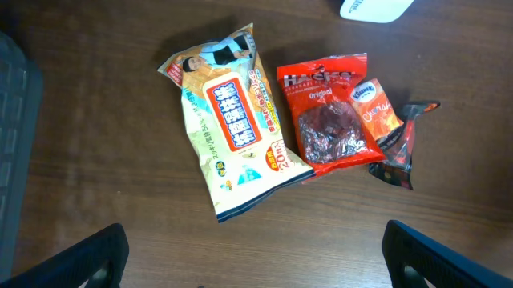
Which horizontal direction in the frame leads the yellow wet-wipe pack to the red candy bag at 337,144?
right
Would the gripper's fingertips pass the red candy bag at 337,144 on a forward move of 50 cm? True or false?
True.
